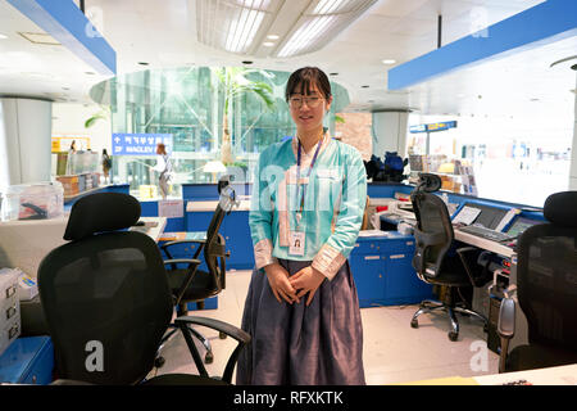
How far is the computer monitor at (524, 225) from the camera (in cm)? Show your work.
Edges: (511, 236), (542, 218)
Physical size ≈ 29.3 cm
Apparent size = √((542 - 511)² + (236 - 218)²) = 36 px
Focal length ≈ 400 px
Depth = focal length × physical size / apparent size = 400 × 29.3 / 36 = 325.6 cm
